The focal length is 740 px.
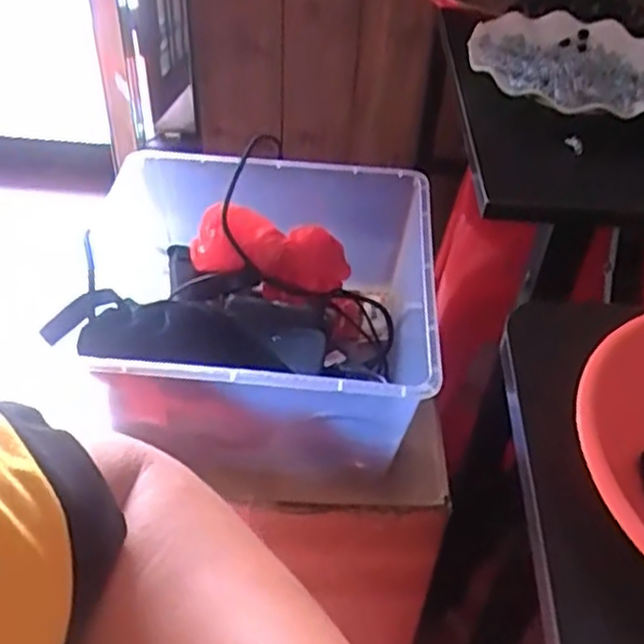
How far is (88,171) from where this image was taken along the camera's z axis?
1826 mm

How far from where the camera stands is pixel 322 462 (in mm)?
635

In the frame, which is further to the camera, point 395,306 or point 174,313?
point 395,306

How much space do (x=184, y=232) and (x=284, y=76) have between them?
82.7cm

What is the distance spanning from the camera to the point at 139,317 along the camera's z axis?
56.1 cm

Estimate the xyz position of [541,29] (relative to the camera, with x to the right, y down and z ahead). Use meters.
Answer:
(0.205, -0.273, 0.680)

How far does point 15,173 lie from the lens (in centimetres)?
185.7

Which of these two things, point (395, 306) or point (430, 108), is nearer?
point (395, 306)

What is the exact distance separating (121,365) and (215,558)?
0.30 metres

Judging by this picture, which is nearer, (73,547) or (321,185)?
(73,547)

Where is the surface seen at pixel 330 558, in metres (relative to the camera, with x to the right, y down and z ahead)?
(0.008, 0.213, 0.673)

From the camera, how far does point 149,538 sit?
26.6cm

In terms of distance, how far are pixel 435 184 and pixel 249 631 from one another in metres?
1.29

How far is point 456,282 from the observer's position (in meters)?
0.92

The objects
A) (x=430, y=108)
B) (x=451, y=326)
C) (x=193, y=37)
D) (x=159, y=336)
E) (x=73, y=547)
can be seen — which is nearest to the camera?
(x=73, y=547)

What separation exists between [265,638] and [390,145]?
4.927ft

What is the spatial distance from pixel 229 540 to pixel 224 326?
33.0 centimetres

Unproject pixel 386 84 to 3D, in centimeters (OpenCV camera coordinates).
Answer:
(13.4, -49.0, 151.1)

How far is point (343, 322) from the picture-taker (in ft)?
2.53

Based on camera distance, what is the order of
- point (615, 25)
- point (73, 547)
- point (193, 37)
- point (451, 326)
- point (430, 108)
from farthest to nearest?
point (193, 37) > point (430, 108) > point (451, 326) > point (615, 25) > point (73, 547)

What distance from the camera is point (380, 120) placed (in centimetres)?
158.7

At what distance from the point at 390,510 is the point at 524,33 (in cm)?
44.7

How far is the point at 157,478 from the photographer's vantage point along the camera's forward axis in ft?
0.95
